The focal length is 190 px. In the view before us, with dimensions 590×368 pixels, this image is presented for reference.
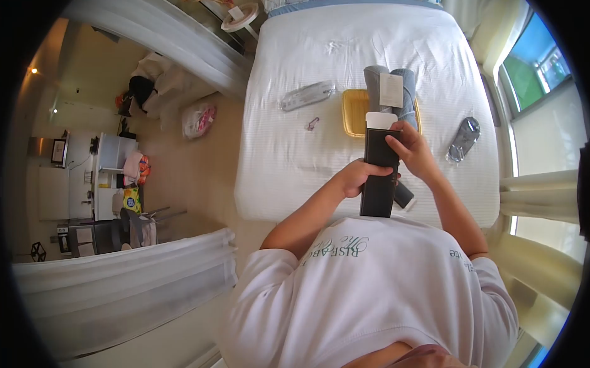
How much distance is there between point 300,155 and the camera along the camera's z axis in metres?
0.904

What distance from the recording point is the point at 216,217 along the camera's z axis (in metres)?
1.866

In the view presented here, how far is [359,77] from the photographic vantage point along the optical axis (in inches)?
31.92

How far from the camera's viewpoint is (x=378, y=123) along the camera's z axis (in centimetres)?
34.5

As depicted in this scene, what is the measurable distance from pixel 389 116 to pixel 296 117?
2.120 ft

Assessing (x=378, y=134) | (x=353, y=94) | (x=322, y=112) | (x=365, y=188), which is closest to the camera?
(x=378, y=134)

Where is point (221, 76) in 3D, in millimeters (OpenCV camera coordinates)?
(-557, -817, 1220)

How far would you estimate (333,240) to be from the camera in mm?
244

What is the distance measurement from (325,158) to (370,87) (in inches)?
14.94

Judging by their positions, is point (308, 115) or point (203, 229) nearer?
point (308, 115)

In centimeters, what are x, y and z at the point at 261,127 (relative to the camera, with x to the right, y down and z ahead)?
(-17.5, -30.0, 98.0)

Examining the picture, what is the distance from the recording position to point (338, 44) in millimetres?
865

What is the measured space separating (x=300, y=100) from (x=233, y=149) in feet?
3.662

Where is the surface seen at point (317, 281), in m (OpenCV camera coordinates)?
(0.025, 0.110, 0.198)

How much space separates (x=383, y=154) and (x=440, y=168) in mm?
551

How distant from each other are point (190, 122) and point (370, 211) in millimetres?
1972

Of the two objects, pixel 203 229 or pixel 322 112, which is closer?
pixel 322 112

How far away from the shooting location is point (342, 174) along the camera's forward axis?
37.4cm

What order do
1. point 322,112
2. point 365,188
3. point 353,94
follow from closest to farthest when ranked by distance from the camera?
1. point 365,188
2. point 353,94
3. point 322,112

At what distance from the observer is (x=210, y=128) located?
1848 mm

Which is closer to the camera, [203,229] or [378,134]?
[378,134]

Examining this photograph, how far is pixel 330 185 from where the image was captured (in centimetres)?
38.7

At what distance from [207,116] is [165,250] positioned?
1459mm
